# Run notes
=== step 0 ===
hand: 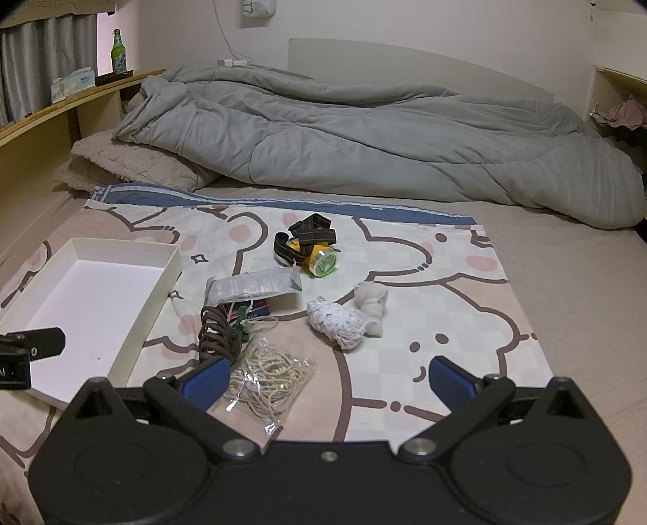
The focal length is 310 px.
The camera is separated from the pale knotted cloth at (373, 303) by forty centimetres.
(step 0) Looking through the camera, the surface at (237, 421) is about twenty-nine centimetres away.
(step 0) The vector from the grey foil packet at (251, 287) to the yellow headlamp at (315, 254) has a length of twelve centimetres.
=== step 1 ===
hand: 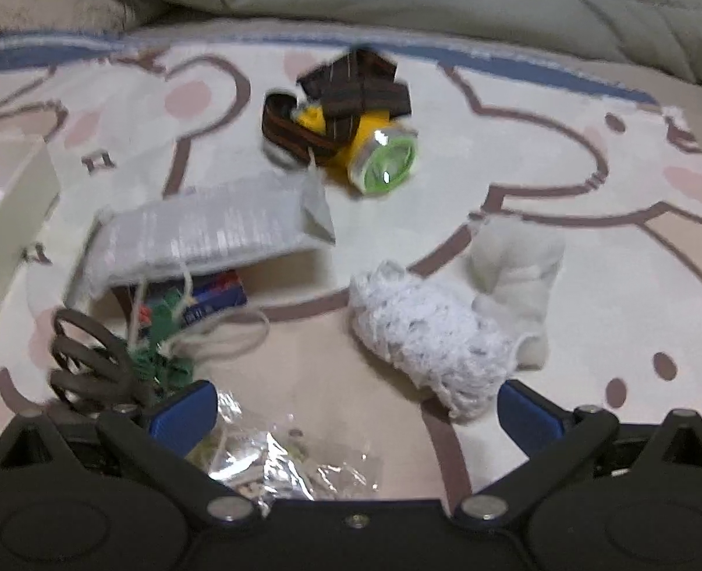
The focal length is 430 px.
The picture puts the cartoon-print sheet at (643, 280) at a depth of twenty-four centimetres.
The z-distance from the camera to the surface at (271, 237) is twenty-one centimetres.
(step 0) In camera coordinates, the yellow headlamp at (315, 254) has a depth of forty-nine centimetres.
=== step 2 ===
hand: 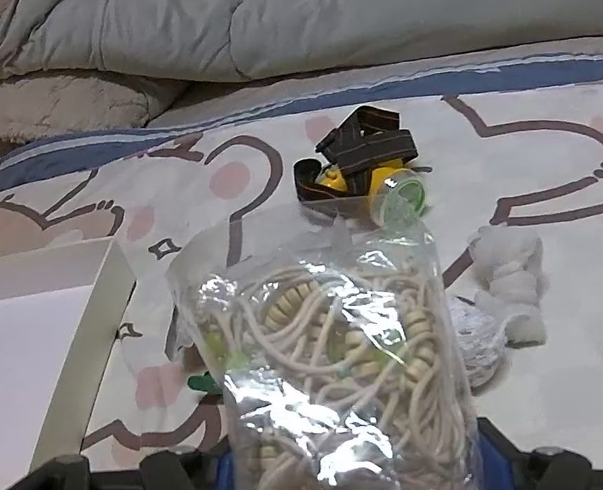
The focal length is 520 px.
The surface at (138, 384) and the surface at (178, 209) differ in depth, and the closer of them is the surface at (138, 384).
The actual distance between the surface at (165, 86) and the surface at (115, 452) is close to fifty-seven centimetres.
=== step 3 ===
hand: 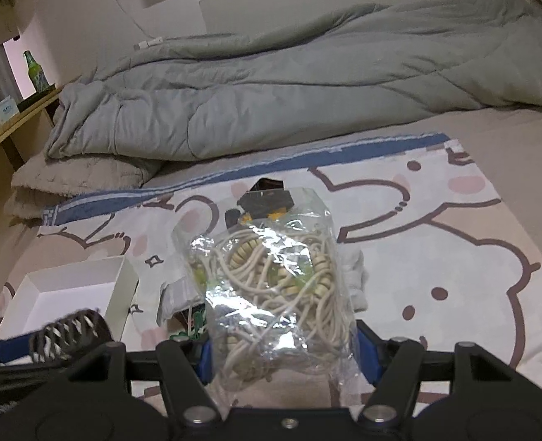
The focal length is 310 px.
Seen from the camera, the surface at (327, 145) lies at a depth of sixty-two centimetres.
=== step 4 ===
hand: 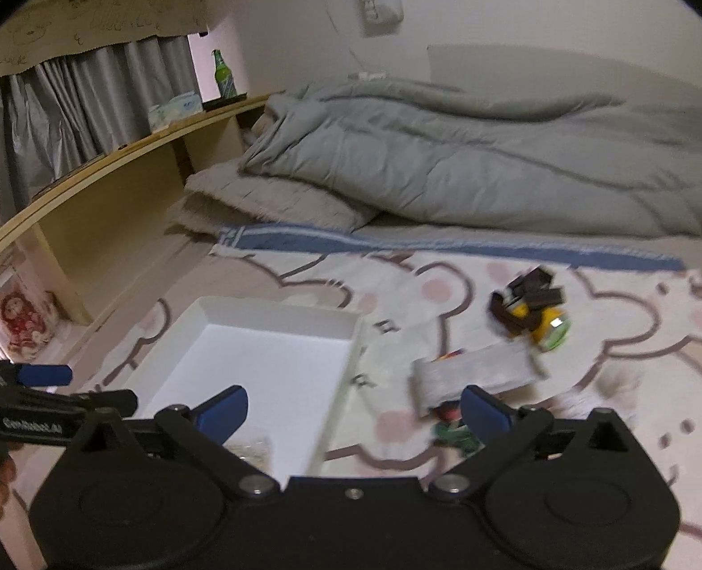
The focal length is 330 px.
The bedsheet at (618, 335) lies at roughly thirty-three centimetres from the camera.
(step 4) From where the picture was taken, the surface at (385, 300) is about forty-nine centimetres away.
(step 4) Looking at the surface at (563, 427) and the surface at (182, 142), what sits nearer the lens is the surface at (563, 427).
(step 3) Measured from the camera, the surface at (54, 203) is sixty-seven centimetres away.
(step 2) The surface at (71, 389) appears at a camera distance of thirty-four centimetres.
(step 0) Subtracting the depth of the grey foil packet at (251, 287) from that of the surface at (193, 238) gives fifteen centimetres.
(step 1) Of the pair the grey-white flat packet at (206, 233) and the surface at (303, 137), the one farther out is the surface at (303, 137).
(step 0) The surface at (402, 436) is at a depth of twenty-nine centimetres.
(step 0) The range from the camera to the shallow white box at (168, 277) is forty-four centimetres.
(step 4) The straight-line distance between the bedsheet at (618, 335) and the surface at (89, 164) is ninety-seven centimetres.
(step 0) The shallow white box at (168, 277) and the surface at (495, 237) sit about sixty-six centimetres from each other.
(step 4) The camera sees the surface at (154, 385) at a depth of thirty-nine centimetres.
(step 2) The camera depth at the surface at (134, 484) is nine centimetres.
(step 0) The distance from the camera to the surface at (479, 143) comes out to seventy-two centimetres.
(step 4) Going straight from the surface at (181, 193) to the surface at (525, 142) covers one hundred six centimetres.
